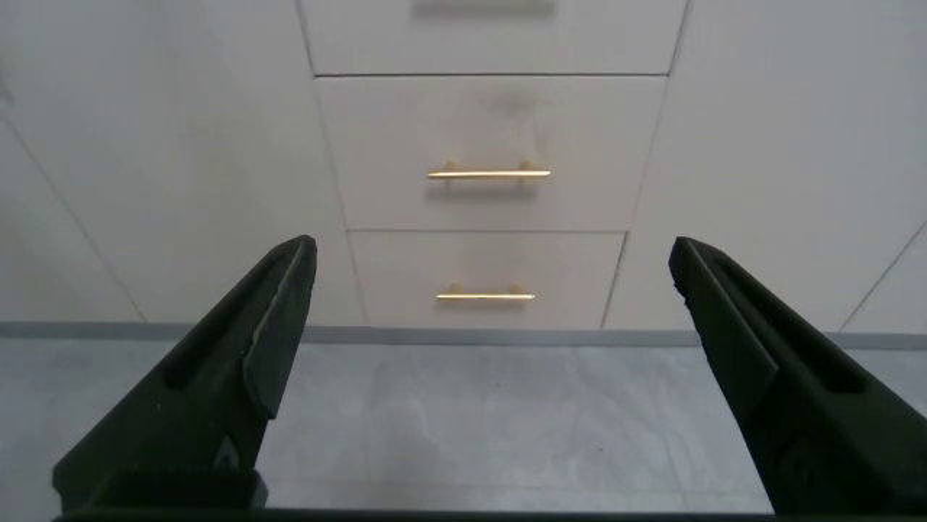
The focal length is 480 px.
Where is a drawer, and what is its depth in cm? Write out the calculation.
Position in the image: (561, 266)
Opposite edges: (359, 280), (611, 280)
Span in pixels = 611 - 359 = 252 px
Actual span ~ 42.2 cm
Distance = focal length * actual span / span in pixels = 480 * 42.2 / 252 = 80.4 cm
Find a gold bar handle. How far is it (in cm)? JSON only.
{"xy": [455, 295], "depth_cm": 80.9}
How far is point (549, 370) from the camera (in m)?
0.91
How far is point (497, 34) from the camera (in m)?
0.52
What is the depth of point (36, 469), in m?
0.75
